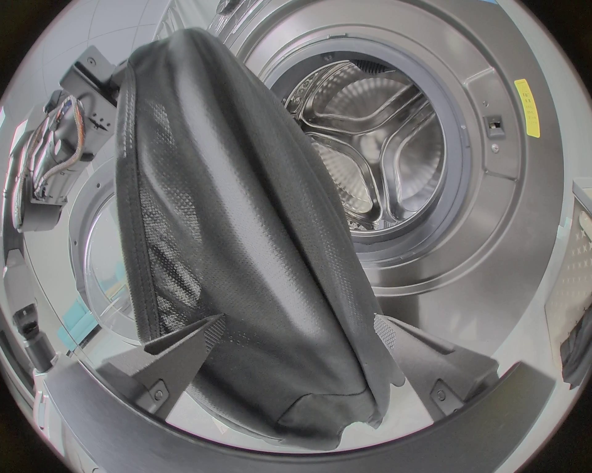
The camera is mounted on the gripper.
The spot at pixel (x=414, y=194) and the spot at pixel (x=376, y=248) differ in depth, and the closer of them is the spot at pixel (x=376, y=248).
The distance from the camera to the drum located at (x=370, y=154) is 15 in.
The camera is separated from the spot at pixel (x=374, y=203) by 19 in.
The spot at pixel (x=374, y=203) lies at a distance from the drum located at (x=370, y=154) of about 6 in.
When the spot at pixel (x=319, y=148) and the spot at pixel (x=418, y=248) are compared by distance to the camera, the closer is the spot at pixel (x=418, y=248).
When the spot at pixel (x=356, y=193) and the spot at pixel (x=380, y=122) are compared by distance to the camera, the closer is the spot at pixel (x=380, y=122).
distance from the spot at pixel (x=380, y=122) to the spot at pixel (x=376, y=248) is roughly 13 in
